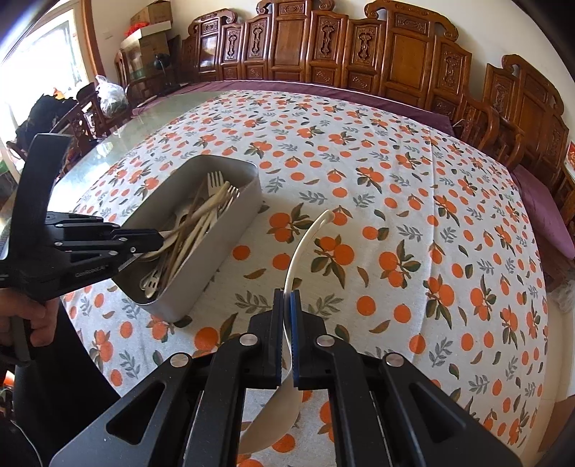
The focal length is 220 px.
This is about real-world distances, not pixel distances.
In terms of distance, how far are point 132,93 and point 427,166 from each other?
193.9cm

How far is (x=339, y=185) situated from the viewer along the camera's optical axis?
31.1cm

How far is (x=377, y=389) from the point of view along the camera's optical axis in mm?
62

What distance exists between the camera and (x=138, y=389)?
0.154ft

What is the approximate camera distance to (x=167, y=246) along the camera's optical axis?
0.239 meters

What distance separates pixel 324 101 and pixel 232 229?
52.8cm

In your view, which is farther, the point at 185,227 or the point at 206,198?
the point at 206,198

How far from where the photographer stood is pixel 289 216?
0.917 feet

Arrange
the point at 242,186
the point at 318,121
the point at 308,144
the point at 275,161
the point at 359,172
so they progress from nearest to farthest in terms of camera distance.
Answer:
1. the point at 242,186
2. the point at 359,172
3. the point at 275,161
4. the point at 308,144
5. the point at 318,121

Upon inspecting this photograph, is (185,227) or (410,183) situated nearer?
(185,227)

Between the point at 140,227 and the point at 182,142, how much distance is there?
0.291 m

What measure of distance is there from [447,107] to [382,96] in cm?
37.1

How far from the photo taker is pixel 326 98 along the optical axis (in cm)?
56.5

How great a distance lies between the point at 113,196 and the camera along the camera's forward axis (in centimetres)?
34.1

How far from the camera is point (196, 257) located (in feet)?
0.637

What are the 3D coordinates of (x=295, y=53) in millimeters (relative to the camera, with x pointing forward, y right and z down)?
(974, 54, -1145)

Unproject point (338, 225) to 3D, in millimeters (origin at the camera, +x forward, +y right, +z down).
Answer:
(269, 65, -21)

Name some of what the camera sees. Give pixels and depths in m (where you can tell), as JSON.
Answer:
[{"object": "tabletop", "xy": [413, 180], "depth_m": 0.321}, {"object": "white ladle", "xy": [298, 248]}]
